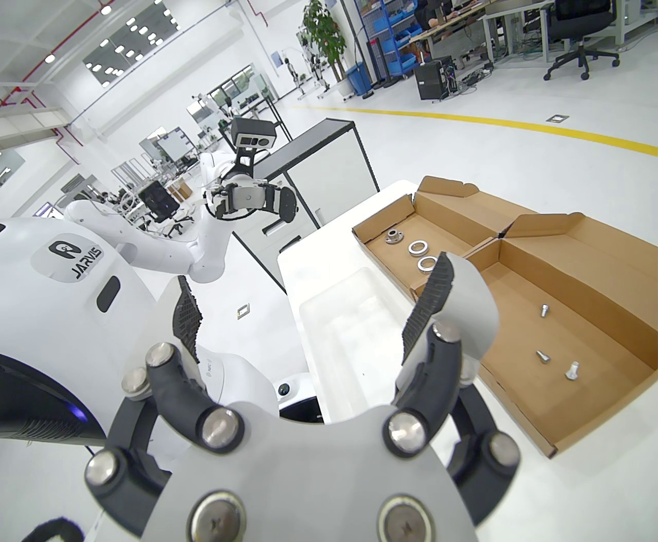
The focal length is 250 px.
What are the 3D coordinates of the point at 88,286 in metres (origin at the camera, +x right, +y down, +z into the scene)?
(-0.301, 0.033, 0.315)

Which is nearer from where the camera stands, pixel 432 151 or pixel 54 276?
pixel 54 276

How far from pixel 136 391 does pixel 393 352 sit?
50.8 centimetres

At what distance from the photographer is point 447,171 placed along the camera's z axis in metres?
2.099

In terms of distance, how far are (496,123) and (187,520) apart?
3.116m

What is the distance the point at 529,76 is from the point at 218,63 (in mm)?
5546

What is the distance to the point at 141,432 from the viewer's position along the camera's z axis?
0.066 m

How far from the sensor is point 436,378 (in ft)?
0.214

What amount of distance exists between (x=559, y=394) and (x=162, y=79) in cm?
716.8

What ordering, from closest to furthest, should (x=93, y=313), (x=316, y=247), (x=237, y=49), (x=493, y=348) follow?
1. (x=93, y=313)
2. (x=493, y=348)
3. (x=316, y=247)
4. (x=237, y=49)

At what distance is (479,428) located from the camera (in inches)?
2.65

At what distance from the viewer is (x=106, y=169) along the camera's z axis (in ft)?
18.456

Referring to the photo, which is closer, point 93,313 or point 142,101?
point 93,313

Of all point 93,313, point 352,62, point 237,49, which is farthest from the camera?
point 237,49

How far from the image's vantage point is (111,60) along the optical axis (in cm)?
472.9

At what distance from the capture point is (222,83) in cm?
517.2

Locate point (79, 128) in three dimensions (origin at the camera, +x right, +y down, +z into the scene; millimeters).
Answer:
(-5244, -2953, 5145)

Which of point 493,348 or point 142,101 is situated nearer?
point 493,348

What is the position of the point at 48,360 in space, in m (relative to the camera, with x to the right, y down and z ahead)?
(-0.299, 0.110, 0.256)

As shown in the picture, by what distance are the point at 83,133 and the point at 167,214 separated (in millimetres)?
4008

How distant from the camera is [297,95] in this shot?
5.431m

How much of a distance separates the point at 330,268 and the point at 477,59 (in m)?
4.705

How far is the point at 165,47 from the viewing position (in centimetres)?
473.8
